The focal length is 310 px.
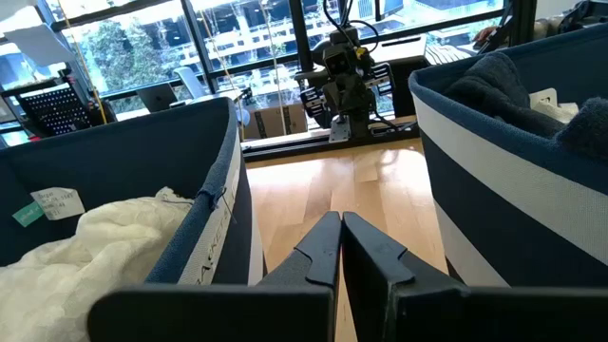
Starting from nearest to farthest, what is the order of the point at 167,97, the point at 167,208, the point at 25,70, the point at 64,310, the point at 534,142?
1. the point at 534,142
2. the point at 64,310
3. the point at 167,208
4. the point at 167,97
5. the point at 25,70

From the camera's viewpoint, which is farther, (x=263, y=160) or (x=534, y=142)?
(x=263, y=160)

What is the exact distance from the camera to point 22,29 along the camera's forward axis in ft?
9.872

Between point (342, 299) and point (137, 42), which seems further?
point (137, 42)

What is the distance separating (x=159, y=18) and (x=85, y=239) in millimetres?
3681

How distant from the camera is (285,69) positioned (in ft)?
11.170

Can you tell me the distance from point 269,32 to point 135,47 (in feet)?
4.780

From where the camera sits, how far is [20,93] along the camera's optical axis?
2009 mm

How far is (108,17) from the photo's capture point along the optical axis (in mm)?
3174

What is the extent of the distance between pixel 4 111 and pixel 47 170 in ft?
11.239

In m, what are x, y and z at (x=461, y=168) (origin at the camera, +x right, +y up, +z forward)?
(0.082, 0.003, 0.163)

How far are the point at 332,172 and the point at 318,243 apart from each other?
2.118 ft

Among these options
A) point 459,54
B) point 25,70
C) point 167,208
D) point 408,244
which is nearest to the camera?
point 167,208

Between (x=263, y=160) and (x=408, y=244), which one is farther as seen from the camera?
(x=263, y=160)

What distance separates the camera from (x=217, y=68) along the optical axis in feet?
11.142

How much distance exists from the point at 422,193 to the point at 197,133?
423 mm

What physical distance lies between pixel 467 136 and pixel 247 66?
3521 millimetres

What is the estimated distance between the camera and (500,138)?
11.9 centimetres

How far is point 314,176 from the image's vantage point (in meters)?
0.724

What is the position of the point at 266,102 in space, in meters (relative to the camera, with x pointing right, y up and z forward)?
(-0.461, 0.823, 3.519)

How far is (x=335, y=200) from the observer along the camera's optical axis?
23.83 inches

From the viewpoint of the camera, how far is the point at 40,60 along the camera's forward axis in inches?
123.11

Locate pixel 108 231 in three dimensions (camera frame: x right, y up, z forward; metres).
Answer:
(-0.148, -0.043, 0.229)
